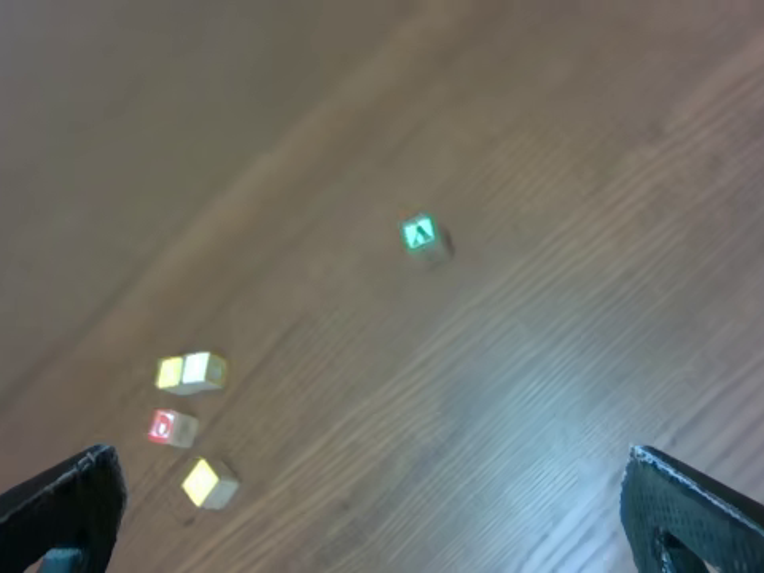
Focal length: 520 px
| estimated width of the block at (209, 484) | 4.1 cm |
| the block at (209, 484) depth estimate | 44.4 cm |
